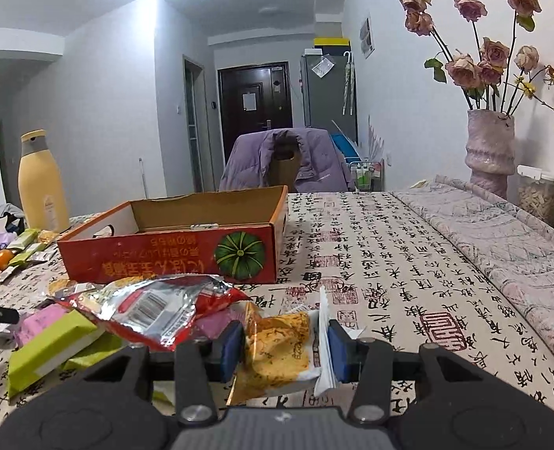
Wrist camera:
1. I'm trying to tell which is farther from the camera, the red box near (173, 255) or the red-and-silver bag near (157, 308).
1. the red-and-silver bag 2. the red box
2.
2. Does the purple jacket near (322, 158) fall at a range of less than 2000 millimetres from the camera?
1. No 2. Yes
2.
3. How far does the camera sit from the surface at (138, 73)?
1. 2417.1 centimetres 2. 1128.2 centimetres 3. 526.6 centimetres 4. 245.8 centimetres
4.
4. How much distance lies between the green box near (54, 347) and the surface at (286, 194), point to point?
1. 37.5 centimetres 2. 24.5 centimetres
1.
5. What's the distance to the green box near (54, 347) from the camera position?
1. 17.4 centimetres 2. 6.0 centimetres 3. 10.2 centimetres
1.
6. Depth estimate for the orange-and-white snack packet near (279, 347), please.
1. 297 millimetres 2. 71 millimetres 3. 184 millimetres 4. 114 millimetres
4.
